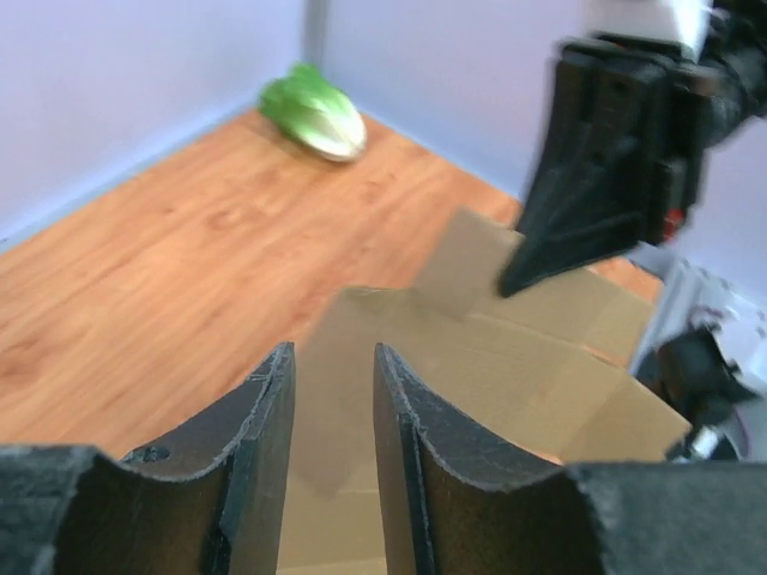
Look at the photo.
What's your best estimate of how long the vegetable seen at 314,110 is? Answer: The physical length of the vegetable seen at 314,110 comes to roughly 17.1 cm.
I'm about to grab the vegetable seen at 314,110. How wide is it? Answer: The estimated width of the vegetable seen at 314,110 is 10.6 cm.
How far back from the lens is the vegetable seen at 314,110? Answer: The image puts the vegetable seen at 314,110 at a depth of 77.1 cm.
